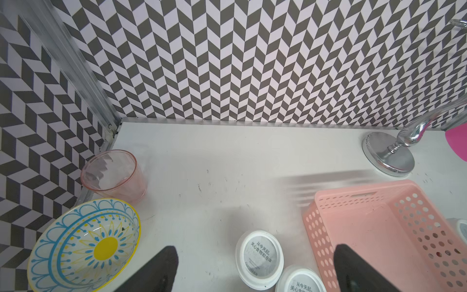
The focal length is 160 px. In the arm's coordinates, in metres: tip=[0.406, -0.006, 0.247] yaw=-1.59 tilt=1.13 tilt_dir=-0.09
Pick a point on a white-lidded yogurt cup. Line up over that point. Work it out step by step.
White-lidded yogurt cup: pixel (258, 250)
Spot straight below the gripper: (223, 274)
Error right in the image ≈ 0.047 m
Error up in the image ≈ 0.024 m
Image right, in the arm's axes = (cos(yaw), sin(yaw)) = (cos(-1.59), sin(-1.59)) = (-0.019, -1.000)
Image up, in the arm's axes = (-sin(yaw), cos(yaw)) = (1.000, -0.019)
Move = error right · image right + error up · image up = 0.047 · (-0.019, -1.000) + 0.024 · (1.000, -0.019) = (0.023, -0.047) m
Goal = tip + move = (0.406, -0.006) + (0.023, -0.047) = (0.429, -0.053) m
Length of the move = √(0.023² + (-0.047)²) = 0.052 m
Already lined up (within 0.02 m)? 0.052 ≥ 0.02, so no
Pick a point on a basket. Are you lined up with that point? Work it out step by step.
Basket: pixel (385, 219)
Spot straight below the gripper: (223, 274)
Error right in the image ≈ 0.369 m
Error up in the image ≈ 0.102 m
Image right, in the arm's axes = (cos(yaw), sin(yaw)) = (cos(-1.59), sin(-1.59)) = (-0.019, -1.000)
Image up, in the arm's axes = (-sin(yaw), cos(yaw)) = (1.000, -0.019)
Move = error right · image right + error up · image up = 0.369 · (-0.019, -1.000) + 0.102 · (1.000, -0.019) = (0.095, -0.371) m
Goal = tip + move = (0.406, -0.006) + (0.095, -0.371) = (0.501, -0.377) m
Length of the move = √(0.095² + (-0.371)²) = 0.383 m
Lined up (within 0.02 m)? 0.383 ≥ 0.02, so no
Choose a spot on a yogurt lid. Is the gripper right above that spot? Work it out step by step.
Yogurt lid: pixel (299, 279)
Spot straight below the gripper: (223, 274)
Error right in the image ≈ 0.102 m
Error up in the image ≈ -0.008 m
Image right, in the arm's axes = (cos(yaw), sin(yaw)) = (cos(-1.59), sin(-1.59)) = (-0.019, -1.000)
Image up, in the arm's axes = (-sin(yaw), cos(yaw)) = (1.000, -0.019)
Move = error right · image right + error up · image up = 0.102 · (-0.019, -1.000) + (-0.008) · (1.000, -0.019) = (-0.010, -0.102) m
Goal = tip + move = (0.406, -0.006) + (-0.010, -0.102) = (0.396, -0.108) m
Length of the move = √((-0.010)² + (-0.102)²) = 0.102 m
Lined up (within 0.02 m)? 0.102 ≥ 0.02, so no
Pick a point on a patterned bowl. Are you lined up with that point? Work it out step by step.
Patterned bowl: pixel (85, 248)
Spot straight below the gripper: (223, 274)
Error right in the image ≈ -0.218 m
Error up in the image ≈ 0.028 m
Image right, in the arm's axes = (cos(yaw), sin(yaw)) = (cos(-1.59), sin(-1.59)) = (-0.019, -1.000)
Image up, in the arm's axes = (-sin(yaw), cos(yaw)) = (1.000, -0.019)
Move = error right · image right + error up · image up = -0.218 · (-0.019, -1.000) + 0.028 · (1.000, -0.019) = (0.032, 0.217) m
Goal = tip + move = (0.406, -0.006) + (0.032, 0.217) = (0.438, 0.211) m
Length of the move = √(0.032² + 0.217²) = 0.219 m
Lined up (within 0.02 m)? 0.219 ≥ 0.02, so no
